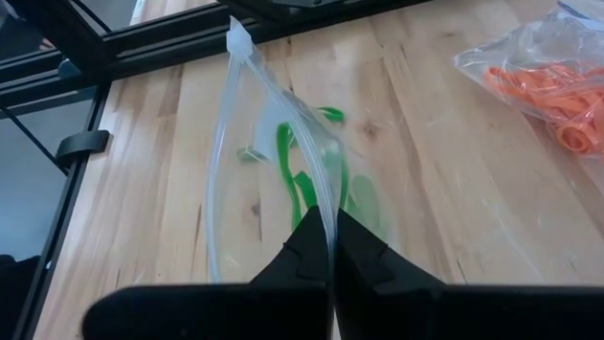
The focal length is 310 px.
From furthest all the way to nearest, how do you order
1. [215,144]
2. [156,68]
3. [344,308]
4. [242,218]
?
[156,68], [215,144], [242,218], [344,308]

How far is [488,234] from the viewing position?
207 millimetres

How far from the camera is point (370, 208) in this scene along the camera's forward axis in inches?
9.18

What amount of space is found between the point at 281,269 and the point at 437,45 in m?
0.31

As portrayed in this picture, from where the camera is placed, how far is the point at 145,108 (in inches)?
13.58

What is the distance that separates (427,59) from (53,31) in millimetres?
383

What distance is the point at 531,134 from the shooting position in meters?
0.24

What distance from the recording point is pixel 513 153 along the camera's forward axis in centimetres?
23.2

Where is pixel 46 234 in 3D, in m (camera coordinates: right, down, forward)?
(-0.236, 0.059, 0.284)

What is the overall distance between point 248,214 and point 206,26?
0.26 meters

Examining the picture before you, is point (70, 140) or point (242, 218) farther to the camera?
point (70, 140)

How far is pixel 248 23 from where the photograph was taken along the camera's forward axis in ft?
1.15

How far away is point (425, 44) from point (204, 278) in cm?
29.3

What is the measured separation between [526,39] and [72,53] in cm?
45.9

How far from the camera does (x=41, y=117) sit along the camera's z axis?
0.38 metres

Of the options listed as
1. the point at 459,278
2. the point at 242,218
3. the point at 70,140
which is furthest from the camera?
the point at 70,140

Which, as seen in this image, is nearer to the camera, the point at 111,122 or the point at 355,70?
the point at 355,70

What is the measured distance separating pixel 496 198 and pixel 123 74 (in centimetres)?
41.3

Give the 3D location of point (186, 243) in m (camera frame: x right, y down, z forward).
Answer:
(-0.093, 0.059, 0.249)

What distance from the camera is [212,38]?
1.172 ft

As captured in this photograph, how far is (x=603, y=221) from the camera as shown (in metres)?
0.20

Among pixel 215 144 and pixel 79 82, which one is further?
pixel 79 82

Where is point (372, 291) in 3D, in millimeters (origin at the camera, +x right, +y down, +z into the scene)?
(14, 24, 61)
